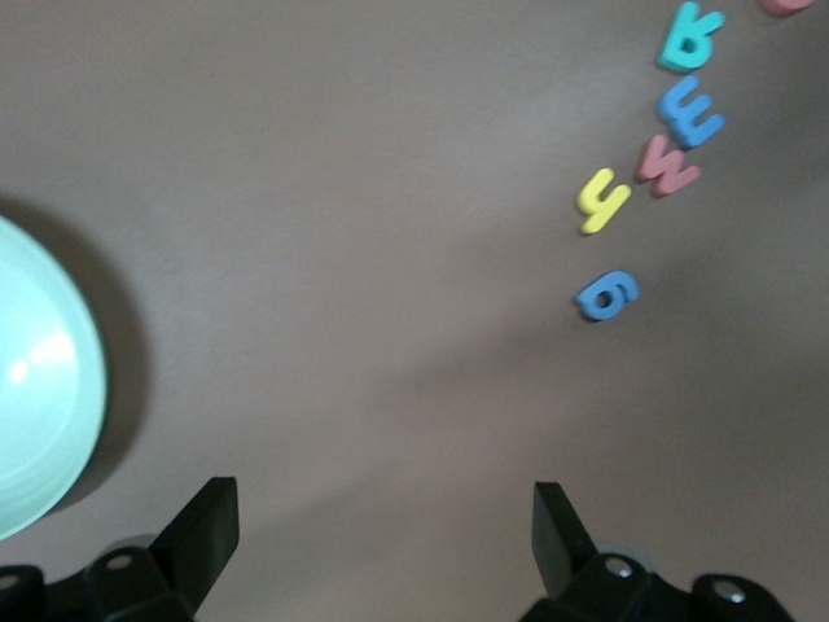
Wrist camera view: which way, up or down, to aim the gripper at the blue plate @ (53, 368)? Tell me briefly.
Up in the wrist-cam view.
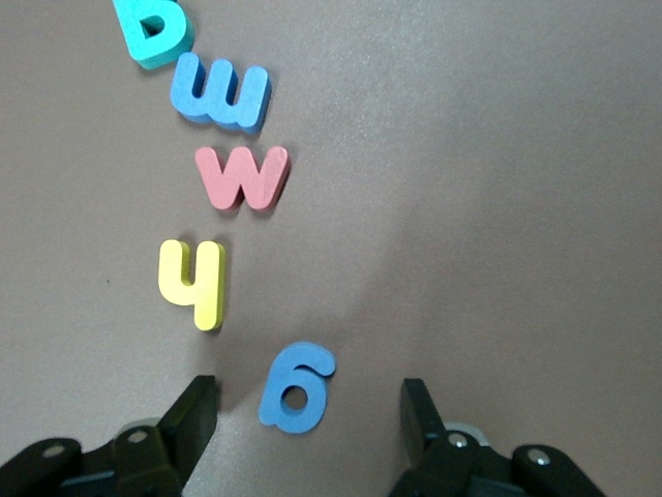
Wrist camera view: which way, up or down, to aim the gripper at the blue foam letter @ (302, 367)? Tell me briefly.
Up in the wrist-cam view.
